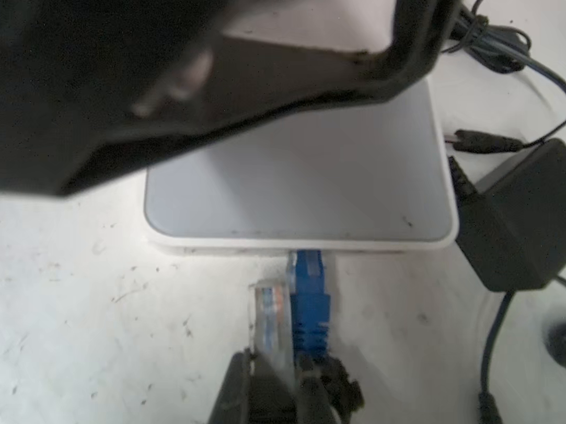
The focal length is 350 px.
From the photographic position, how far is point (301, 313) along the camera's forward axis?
10.9cm

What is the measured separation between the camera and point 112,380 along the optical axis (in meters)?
0.106

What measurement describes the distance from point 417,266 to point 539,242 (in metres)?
0.040

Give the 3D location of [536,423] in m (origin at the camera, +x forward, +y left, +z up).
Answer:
(0.139, -0.091, -0.070)

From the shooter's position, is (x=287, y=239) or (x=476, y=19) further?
(x=476, y=19)

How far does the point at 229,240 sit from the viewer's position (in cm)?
10.0

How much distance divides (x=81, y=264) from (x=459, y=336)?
133 millimetres

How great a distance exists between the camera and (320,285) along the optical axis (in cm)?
11.2

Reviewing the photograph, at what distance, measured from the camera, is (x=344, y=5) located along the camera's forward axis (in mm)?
160

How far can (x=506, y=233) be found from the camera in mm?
125

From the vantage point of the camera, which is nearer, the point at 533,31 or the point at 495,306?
the point at 495,306

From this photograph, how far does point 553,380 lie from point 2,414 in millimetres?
183

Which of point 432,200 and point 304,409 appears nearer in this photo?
point 304,409

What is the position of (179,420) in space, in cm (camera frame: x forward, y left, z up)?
(10.9, 3.0, -5.6)

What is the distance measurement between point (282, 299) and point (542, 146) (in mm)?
117

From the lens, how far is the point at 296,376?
9.1 centimetres

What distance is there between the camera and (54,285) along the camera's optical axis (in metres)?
0.106
